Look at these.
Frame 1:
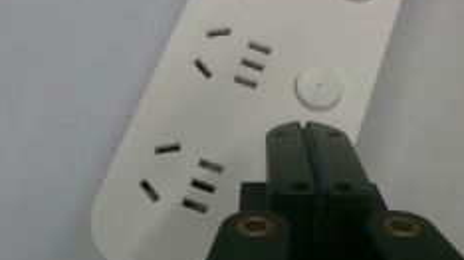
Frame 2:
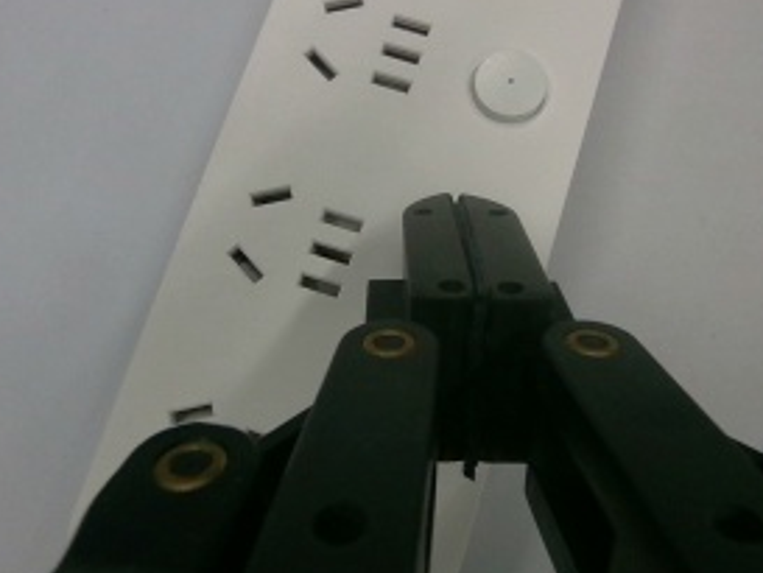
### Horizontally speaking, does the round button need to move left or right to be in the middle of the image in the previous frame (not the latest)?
Left

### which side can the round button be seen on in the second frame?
Right

